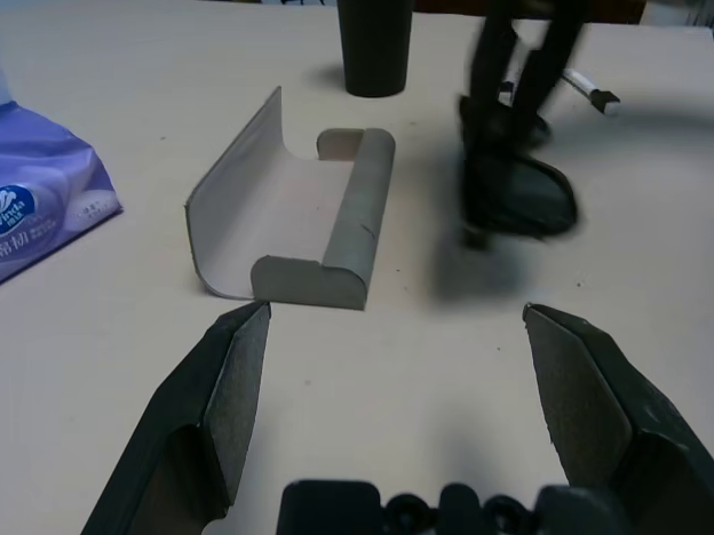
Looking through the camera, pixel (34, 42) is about 63.4 cm away.
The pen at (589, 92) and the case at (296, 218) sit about 30.9 cm from each other.
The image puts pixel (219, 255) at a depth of 23.4 cm.
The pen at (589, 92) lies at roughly 40.7 cm from the camera.
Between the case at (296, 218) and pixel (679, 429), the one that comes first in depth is pixel (679, 429).
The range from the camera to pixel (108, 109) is 42.7 cm.
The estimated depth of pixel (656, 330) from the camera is 19.6 cm.
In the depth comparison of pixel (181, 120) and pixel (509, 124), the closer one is pixel (509, 124).
